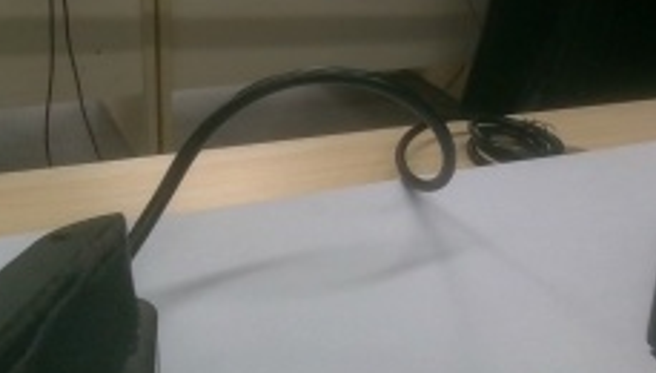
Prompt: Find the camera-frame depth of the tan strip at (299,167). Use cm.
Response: 43.1 centimetres

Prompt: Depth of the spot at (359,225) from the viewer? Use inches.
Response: 13.6 inches

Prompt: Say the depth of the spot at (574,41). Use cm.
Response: 143.0 centimetres

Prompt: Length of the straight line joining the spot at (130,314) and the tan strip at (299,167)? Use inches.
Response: 13.5 inches

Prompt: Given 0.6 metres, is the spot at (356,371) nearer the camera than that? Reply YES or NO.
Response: YES

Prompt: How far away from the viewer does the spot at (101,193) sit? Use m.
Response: 0.377 metres

